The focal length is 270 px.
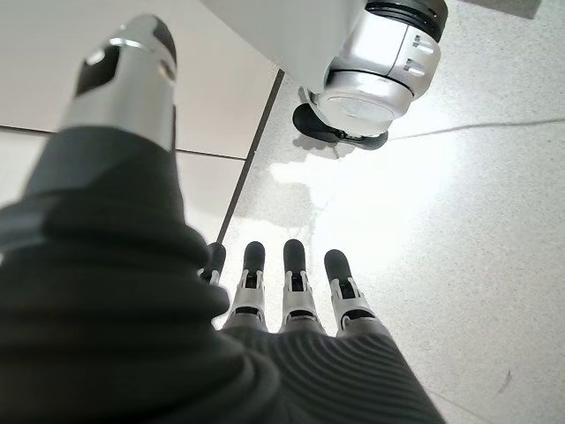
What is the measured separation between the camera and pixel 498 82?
48.9cm

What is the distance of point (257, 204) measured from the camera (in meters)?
0.65

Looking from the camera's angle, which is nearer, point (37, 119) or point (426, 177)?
point (37, 119)

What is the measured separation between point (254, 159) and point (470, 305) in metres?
0.51

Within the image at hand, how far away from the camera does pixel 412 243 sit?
0.55m

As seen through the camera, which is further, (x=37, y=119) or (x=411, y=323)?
(x=411, y=323)

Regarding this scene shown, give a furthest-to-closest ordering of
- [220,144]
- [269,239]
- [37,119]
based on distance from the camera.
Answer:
1. [269,239]
2. [220,144]
3. [37,119]

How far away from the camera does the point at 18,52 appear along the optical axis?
16.4 cm

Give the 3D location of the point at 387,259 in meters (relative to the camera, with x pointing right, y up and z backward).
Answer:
(0.250, -0.130, -0.570)

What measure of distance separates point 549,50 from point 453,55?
0.461 ft

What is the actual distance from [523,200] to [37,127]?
67.7cm

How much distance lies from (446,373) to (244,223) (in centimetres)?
50.5

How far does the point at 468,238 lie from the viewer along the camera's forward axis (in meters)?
0.53

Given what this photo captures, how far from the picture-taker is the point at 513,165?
493mm

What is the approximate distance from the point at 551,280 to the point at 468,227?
15.6 cm

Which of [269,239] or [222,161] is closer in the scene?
[222,161]

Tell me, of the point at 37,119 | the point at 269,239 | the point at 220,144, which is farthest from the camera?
the point at 269,239

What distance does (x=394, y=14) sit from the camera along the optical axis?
217 mm

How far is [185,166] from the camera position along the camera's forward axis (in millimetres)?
375

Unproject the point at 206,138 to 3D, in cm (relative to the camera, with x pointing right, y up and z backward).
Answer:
(-8.3, 8.1, -38.9)

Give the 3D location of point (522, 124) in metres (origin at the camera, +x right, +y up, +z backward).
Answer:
(0.439, 0.121, -0.484)

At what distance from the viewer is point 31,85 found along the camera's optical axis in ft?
0.58

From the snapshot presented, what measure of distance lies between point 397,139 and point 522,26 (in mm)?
254
